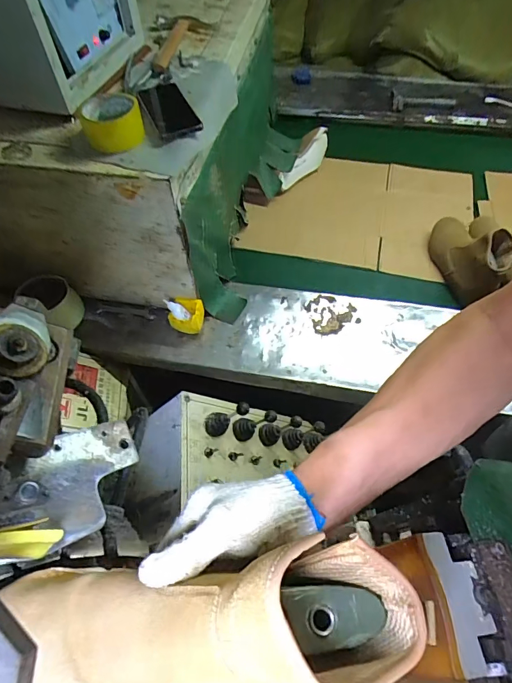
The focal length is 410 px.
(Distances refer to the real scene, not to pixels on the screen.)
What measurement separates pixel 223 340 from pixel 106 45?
63.5 cm

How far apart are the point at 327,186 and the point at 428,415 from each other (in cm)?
97.8

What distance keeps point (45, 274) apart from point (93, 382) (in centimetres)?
25.8

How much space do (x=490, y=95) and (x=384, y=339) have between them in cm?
99.9

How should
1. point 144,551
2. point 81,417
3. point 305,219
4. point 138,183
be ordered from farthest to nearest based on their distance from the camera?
point 305,219
point 81,417
point 138,183
point 144,551

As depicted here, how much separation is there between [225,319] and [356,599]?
695 mm

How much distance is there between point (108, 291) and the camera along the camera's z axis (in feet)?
3.00

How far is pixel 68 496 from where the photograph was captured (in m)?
0.34

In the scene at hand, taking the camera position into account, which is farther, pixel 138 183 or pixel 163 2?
pixel 163 2

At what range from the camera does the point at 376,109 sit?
125.0 cm

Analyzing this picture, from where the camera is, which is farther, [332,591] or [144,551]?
[144,551]

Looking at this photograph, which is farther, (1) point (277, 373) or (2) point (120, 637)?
(1) point (277, 373)

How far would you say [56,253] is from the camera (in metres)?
0.82

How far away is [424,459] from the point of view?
359 millimetres

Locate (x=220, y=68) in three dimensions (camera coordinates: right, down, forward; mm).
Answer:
(-74, -569, 855)

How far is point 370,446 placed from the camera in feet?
1.12

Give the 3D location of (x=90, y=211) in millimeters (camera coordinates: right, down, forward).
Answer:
(-289, -227, 716)

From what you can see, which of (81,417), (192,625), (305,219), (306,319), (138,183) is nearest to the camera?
(192,625)

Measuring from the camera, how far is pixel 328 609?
0.25 metres

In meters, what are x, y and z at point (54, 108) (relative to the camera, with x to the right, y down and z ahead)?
(-0.354, -0.408, 0.719)

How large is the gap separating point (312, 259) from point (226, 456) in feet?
1.99

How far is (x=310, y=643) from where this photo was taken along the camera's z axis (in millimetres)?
242

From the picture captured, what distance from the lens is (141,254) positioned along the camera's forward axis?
2.572 ft
